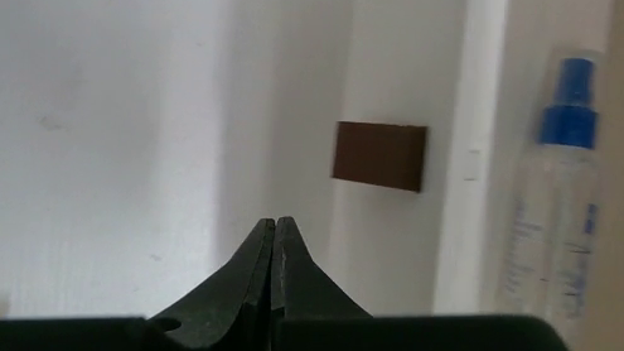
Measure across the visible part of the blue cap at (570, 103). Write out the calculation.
Physical size: about 3.7 cm
Endpoints: (567, 144), (575, 58)
Size in the image = sqrt((575 - 567)^2 + (144 - 58)^2) = 86 px
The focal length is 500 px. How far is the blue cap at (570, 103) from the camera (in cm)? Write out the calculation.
Distance = focal length * physical size / size in the image = 500 * 3.7 / 86 = 21.5 cm
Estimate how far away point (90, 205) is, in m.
0.251
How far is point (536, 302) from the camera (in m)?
0.218
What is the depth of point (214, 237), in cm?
27.4
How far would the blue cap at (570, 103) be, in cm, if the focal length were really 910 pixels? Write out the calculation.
Distance = focal length * physical size / size in the image = 910 * 3.7 / 86 = 39.2 cm
